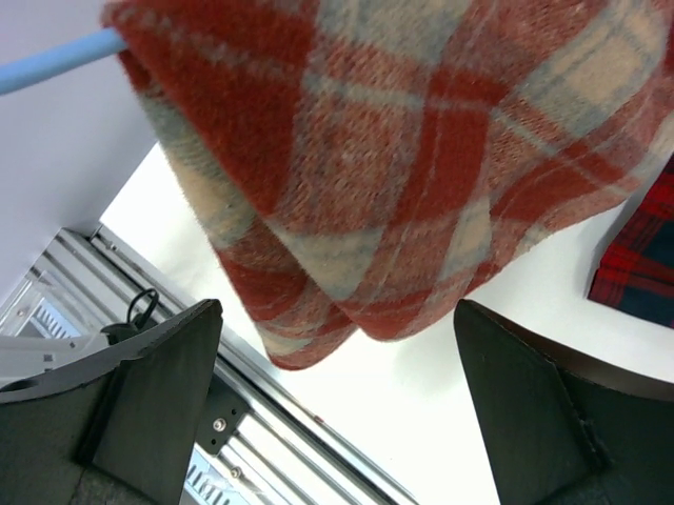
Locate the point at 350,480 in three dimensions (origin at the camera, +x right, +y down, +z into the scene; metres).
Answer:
(0.009, 0.231, 0.424)

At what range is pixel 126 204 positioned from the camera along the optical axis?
60.0 centimetres

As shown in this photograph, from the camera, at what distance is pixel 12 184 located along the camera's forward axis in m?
0.527

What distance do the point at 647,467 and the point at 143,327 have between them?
0.556m

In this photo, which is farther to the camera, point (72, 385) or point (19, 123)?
point (19, 123)

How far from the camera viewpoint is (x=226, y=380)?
48.5 centimetres

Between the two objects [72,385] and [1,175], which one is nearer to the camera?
[72,385]

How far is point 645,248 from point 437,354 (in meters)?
0.218

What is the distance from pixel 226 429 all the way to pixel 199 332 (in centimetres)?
38.5

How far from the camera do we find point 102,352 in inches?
3.82

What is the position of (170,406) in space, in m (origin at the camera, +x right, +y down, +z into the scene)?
(-0.044, 0.039, 0.106)

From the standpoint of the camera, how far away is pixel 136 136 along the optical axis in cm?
62.5

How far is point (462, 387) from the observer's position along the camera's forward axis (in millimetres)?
424

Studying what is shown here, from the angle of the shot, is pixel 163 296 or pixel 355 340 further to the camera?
pixel 163 296

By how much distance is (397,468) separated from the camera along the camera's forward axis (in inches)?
16.52

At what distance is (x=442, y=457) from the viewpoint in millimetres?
411

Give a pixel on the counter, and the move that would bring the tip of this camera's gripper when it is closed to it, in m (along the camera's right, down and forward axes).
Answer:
(400, 421), offset (0.064, 0.153, 0.281)

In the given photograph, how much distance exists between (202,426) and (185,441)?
39.6 cm

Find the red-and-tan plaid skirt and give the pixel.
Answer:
[400,158]
